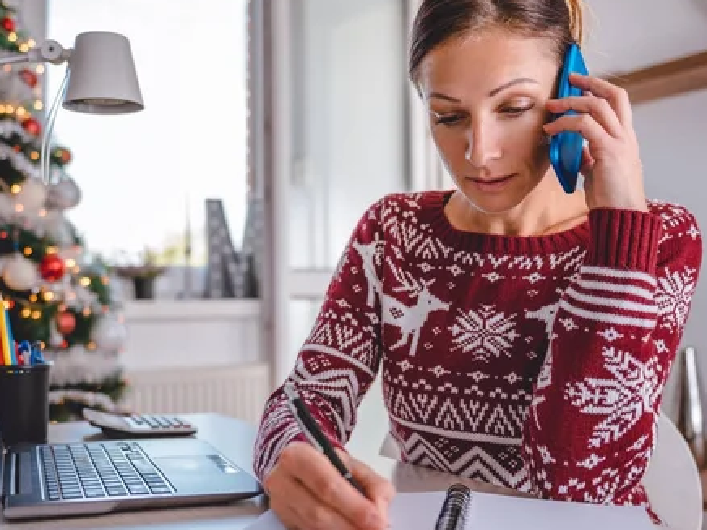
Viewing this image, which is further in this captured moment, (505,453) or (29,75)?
(29,75)

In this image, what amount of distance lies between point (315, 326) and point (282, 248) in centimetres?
208

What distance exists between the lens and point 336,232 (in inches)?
135

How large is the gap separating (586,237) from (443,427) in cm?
30

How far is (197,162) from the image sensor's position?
10.4ft

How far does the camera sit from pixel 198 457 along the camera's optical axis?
0.98m

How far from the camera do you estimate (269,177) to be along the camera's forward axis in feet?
10.5

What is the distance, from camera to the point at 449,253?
1.15 m

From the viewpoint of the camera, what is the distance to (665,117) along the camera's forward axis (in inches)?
91.4

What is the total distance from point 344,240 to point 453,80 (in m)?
2.48

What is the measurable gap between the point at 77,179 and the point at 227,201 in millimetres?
595

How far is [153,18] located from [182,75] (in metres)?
0.23

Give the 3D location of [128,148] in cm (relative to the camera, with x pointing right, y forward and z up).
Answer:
(-80, 299, 42)

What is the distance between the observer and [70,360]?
2.22m

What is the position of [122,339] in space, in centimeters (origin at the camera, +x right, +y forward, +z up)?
(-64, 233, -21)

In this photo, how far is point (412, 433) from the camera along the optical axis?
110 centimetres

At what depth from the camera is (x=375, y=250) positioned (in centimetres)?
119

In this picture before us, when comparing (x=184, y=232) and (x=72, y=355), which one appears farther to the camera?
(x=184, y=232)

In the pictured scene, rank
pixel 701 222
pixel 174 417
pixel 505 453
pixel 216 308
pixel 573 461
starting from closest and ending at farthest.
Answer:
pixel 573 461, pixel 505 453, pixel 174 417, pixel 701 222, pixel 216 308

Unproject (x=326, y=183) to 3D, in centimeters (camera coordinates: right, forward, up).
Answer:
(-11, 340, 33)

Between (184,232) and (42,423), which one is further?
(184,232)

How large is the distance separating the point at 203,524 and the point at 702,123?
1915 mm

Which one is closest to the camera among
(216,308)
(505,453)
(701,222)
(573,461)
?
(573,461)
